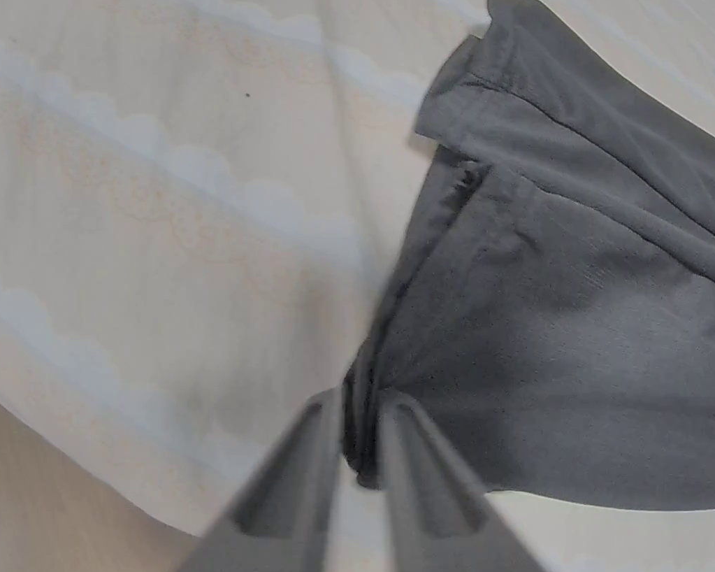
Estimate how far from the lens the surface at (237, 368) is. ~10.9 centimeters.
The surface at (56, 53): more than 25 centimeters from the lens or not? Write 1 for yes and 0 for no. 0
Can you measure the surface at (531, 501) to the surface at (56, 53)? ~26.7 centimeters.
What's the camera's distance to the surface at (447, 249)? ~11.4 centimeters.
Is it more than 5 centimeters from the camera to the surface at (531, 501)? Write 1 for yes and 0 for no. 1
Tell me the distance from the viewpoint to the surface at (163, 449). ~10.4 centimeters.
